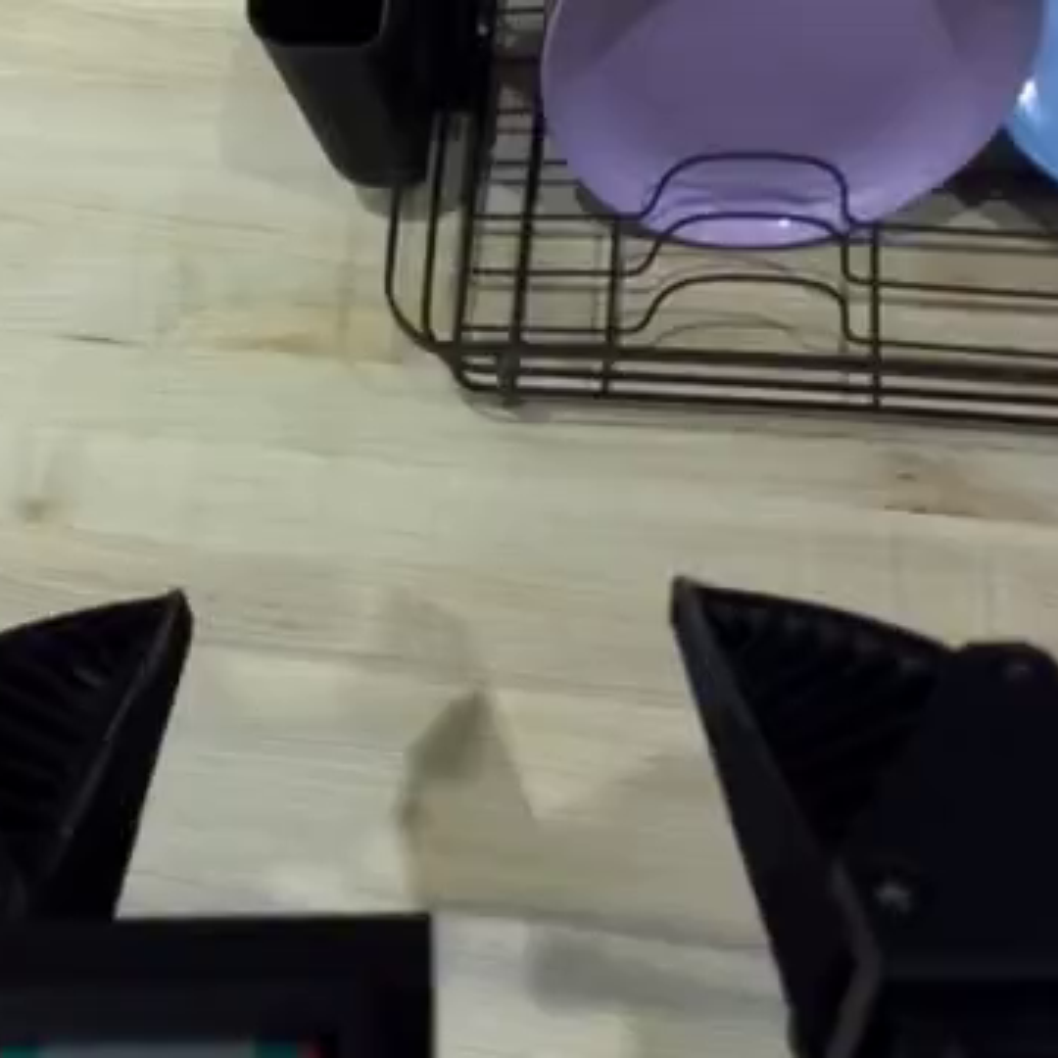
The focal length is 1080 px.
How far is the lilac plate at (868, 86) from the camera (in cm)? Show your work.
Real size ≈ 17.2 cm
Edge pixels: (548, 123), (1000, 123)
Apparent size = 1000 - 548 = 452 px
Distance = focal length × real size / apparent size = 1080 × 17.2 / 452 = 41.1 cm
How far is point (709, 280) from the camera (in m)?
0.475
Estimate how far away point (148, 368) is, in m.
0.498
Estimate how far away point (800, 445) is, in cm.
45.6
